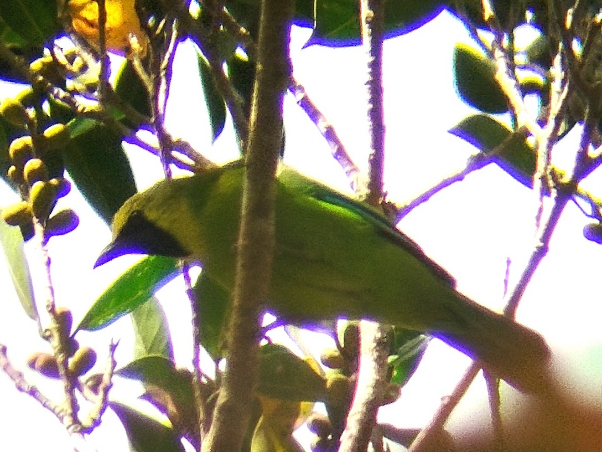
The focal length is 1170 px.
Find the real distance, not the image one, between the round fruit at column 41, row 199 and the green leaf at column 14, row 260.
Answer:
5.5 centimetres.
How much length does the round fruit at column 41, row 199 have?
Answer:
1.5 centimetres.
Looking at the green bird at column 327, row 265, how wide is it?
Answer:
5.2 centimetres.
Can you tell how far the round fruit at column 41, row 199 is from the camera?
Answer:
42.6 centimetres.
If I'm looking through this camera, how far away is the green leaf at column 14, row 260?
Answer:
47.2 centimetres.
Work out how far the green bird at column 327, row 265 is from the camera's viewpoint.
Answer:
45.9 centimetres.
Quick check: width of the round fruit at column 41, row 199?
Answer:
1.0 centimetres.
